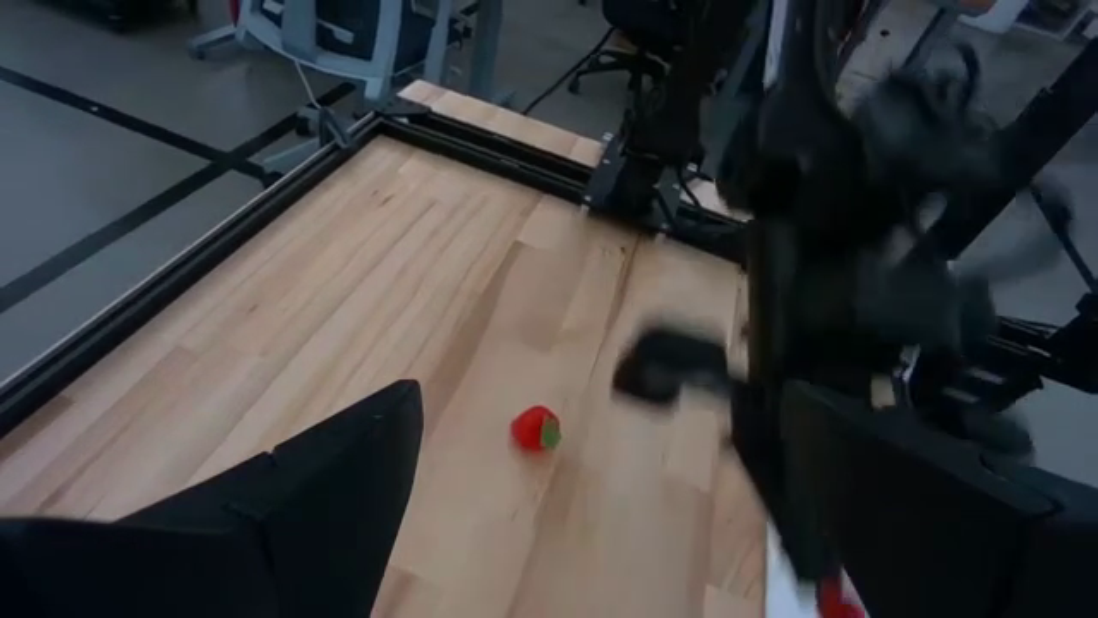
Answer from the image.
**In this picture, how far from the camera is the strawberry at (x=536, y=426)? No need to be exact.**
I'd estimate 47 centimeters.

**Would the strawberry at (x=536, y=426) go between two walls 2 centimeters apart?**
no

